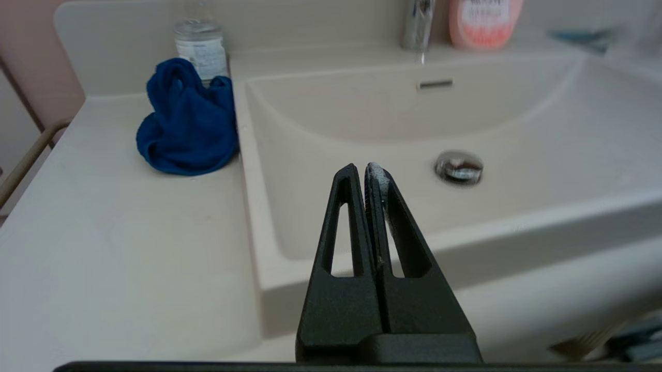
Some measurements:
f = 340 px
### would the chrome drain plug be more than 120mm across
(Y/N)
N

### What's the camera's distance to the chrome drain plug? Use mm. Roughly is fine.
about 484mm

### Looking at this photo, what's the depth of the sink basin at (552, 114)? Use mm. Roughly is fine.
about 558mm

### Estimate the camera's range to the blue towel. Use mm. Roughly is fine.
about 371mm

